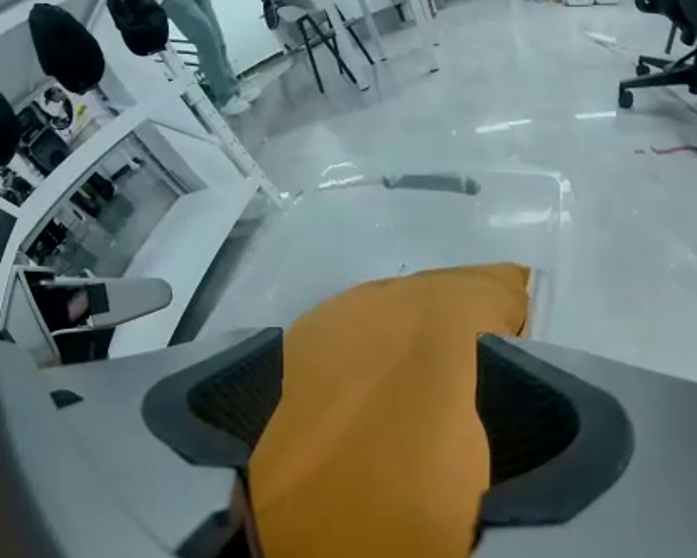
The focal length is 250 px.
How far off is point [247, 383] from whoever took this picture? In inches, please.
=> 3.0 in
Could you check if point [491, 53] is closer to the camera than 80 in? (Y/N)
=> Y
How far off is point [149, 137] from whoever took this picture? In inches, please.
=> 35.4 in
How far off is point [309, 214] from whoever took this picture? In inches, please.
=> 35.2 in
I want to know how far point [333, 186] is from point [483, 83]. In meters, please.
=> 0.891 m
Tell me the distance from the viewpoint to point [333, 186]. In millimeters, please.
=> 928 mm
